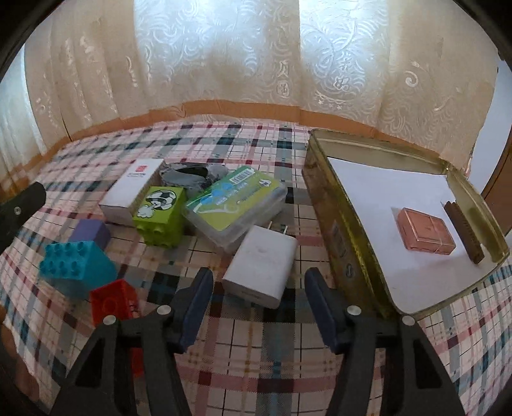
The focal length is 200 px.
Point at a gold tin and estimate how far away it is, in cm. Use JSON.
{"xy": [342, 230], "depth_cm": 12.3}
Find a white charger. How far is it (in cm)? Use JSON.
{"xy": [261, 264], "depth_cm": 11.8}
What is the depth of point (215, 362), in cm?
9.3
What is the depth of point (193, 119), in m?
0.313
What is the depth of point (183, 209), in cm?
14.2
